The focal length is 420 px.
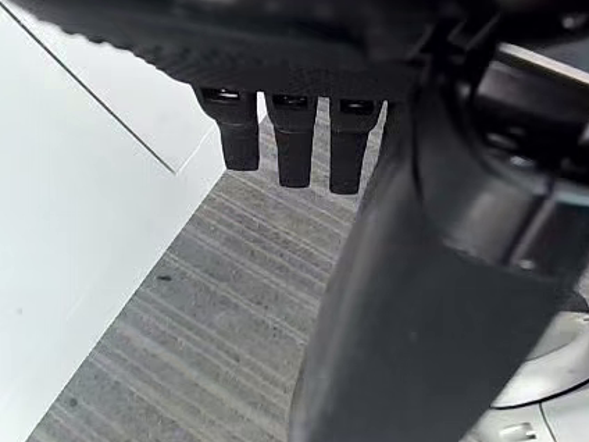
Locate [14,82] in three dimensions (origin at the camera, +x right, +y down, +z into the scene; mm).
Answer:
(-240, -121, 399)

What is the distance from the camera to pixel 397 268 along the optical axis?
68mm

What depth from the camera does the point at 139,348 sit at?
658 mm

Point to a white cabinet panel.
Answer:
[2,235]

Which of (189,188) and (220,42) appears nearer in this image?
(220,42)

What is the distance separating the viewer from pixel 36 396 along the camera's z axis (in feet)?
2.168

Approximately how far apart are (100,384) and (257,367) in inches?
8.56

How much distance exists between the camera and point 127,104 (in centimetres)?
51.2

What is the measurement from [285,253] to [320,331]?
0.584m

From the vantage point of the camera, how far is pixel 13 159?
17.24 inches

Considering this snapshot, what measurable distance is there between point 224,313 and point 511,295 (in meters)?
0.619

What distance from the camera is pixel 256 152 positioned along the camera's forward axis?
14.5 centimetres

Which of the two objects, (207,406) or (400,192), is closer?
(400,192)

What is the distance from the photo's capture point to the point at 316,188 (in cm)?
69.8

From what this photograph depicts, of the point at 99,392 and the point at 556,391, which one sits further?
the point at 99,392

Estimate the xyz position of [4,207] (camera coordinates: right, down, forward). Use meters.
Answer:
(-0.279, -0.015, 0.459)

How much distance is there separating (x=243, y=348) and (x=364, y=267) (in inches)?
23.32

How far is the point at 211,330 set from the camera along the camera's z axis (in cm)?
65.0
